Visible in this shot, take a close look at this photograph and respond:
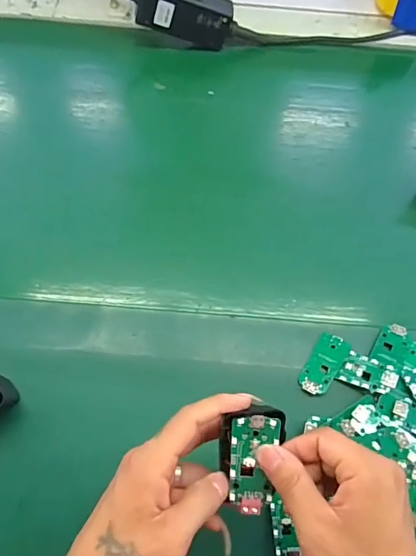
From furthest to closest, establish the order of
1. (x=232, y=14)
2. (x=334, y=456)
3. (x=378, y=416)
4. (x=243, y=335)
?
1. (x=232, y=14)
2. (x=243, y=335)
3. (x=378, y=416)
4. (x=334, y=456)

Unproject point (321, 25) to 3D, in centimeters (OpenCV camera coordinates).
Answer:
(15.3, -33.4, 63.9)

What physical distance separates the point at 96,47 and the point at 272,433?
1.948 feet

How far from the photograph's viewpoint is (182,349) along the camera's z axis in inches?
17.85

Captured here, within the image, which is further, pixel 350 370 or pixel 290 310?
pixel 290 310

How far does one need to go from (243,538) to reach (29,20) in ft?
2.25

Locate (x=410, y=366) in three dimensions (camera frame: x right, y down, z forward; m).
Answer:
(0.197, 0.088, 0.427)

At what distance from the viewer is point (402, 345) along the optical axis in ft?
1.46

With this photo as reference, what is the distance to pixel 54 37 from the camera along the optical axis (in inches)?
25.42

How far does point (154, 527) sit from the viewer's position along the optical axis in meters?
0.24

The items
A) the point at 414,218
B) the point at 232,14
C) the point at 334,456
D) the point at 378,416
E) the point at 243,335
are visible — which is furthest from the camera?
the point at 232,14

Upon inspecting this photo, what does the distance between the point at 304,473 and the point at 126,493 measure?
10.9 cm

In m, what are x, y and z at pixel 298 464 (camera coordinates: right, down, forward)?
(0.057, 0.119, 0.272)

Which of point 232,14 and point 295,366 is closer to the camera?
point 295,366

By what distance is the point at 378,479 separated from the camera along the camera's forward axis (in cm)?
24.6

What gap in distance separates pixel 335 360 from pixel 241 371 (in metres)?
0.09

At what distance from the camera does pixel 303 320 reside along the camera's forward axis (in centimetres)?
46.0

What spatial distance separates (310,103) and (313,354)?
34.5 centimetres

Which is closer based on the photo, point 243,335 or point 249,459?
point 249,459

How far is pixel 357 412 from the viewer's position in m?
0.41

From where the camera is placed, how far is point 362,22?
65.1 centimetres

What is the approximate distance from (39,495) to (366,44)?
0.70 meters

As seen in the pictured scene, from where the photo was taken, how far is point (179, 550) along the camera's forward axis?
0.801ft
